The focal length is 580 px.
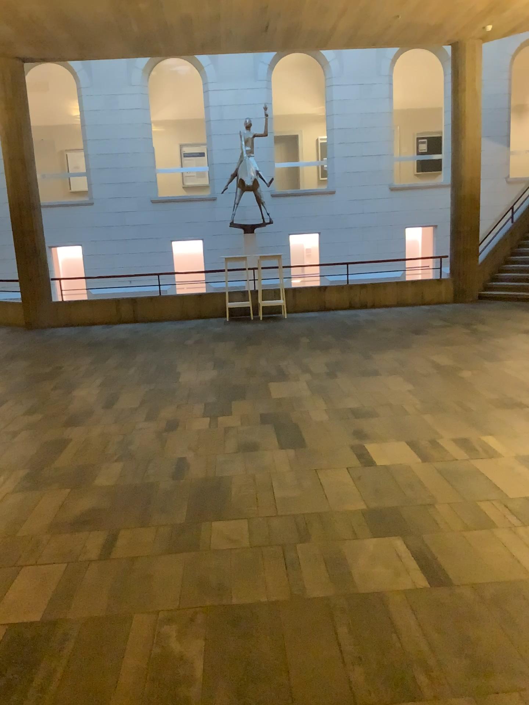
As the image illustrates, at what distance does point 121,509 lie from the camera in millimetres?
3393

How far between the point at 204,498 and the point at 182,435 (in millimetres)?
1185

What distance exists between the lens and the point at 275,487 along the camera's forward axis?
362 centimetres

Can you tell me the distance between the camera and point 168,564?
2.80m

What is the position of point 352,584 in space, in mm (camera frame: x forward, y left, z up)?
(2582, -394, -1056)

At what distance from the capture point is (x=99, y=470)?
3975mm

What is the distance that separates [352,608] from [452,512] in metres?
1.01

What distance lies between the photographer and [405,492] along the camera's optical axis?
11.3 feet

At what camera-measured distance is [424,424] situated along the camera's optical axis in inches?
181

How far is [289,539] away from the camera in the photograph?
2.98m

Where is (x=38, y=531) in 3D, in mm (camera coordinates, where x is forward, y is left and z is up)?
(3182, 1222, -1016)

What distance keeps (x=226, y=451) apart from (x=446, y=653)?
2.34 m

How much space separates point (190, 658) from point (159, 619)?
10.8 inches

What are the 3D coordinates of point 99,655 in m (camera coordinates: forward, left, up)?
(2.21, 0.62, -1.18)

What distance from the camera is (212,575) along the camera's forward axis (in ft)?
8.85

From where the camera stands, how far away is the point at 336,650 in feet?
7.14
